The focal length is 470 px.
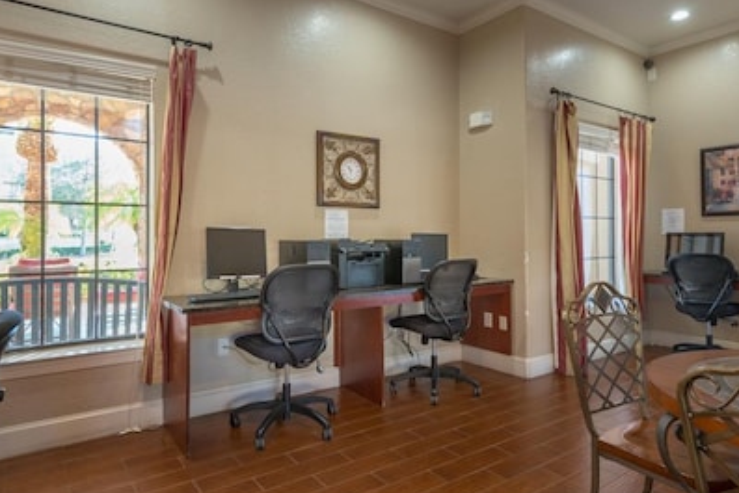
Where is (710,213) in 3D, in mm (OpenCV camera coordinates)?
(3370, -344, 4600)

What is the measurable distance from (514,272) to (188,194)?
2.65m

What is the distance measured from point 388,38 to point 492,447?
3216 millimetres

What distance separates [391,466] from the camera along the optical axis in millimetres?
2444

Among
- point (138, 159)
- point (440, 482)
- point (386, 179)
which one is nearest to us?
point (440, 482)

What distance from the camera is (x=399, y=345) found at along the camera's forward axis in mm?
4053

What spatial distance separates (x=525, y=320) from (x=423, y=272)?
3.25 feet

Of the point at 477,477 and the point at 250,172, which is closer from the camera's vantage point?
the point at 477,477

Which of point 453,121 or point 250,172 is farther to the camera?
point 453,121

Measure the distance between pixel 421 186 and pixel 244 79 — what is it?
1.76 metres

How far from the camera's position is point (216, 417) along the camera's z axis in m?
3.07

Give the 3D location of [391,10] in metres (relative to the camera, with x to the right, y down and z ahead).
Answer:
(0.19, -2.04, 3.93)

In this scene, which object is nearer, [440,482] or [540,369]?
[440,482]

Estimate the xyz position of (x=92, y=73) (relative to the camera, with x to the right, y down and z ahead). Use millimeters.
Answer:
(-1627, -1023, 2702)

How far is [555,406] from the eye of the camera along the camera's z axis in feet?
10.7

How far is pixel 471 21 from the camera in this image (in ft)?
13.9

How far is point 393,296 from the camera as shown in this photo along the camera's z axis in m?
3.24

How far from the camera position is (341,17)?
366 cm

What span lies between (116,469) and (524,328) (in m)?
3.03

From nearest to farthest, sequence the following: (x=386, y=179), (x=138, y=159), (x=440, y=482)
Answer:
(x=440, y=482), (x=138, y=159), (x=386, y=179)

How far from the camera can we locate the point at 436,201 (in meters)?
4.27

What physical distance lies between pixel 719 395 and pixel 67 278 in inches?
126

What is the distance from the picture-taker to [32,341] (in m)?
2.71
